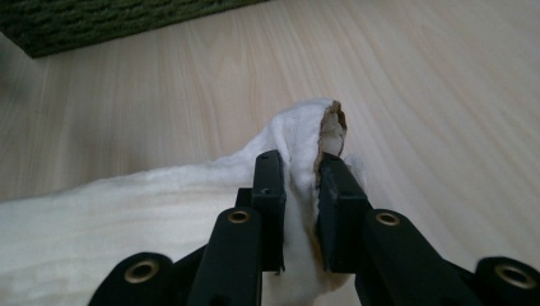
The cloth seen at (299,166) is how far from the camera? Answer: 9 centimeters
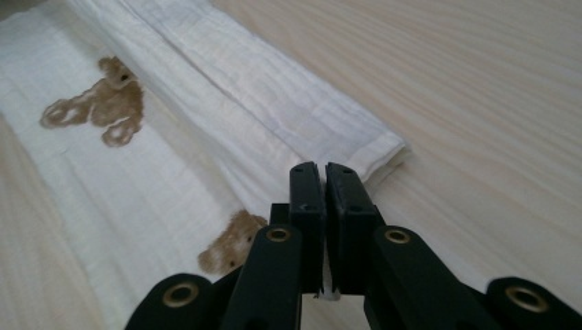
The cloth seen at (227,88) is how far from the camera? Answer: 18 centimeters
